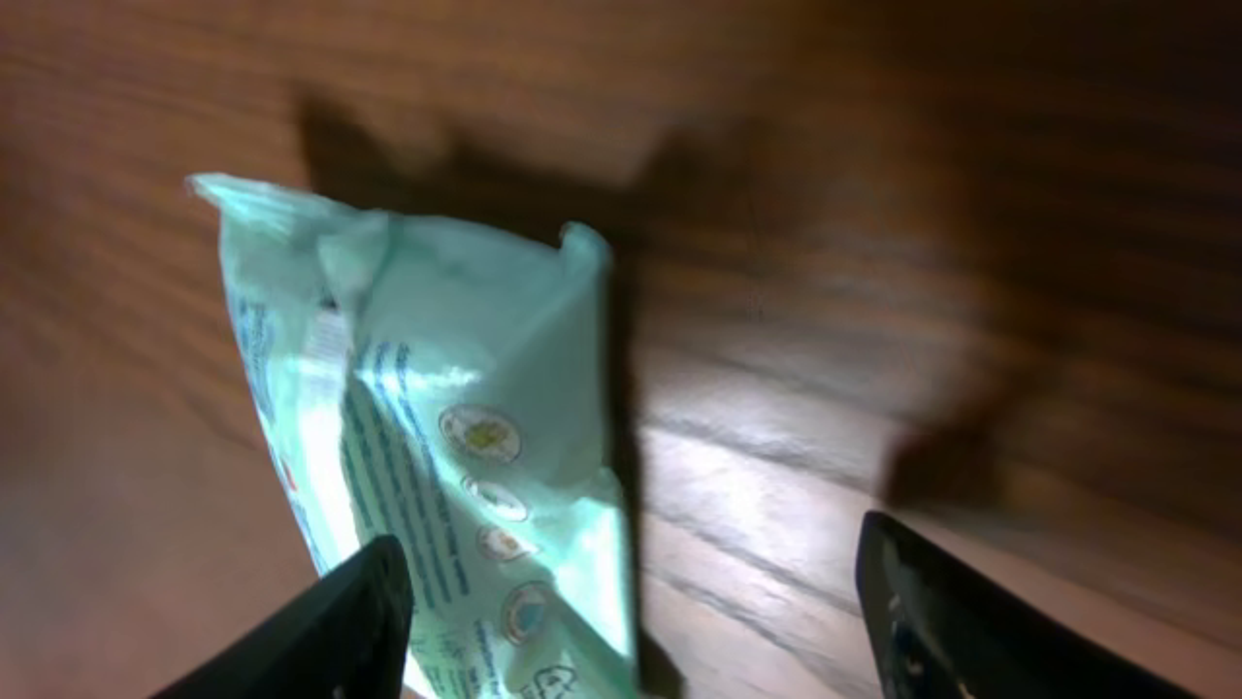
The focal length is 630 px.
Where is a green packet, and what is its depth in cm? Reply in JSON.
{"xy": [420, 342], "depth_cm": 9.6}
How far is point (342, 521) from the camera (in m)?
0.11
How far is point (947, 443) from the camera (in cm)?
9.0
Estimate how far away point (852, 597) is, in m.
0.11
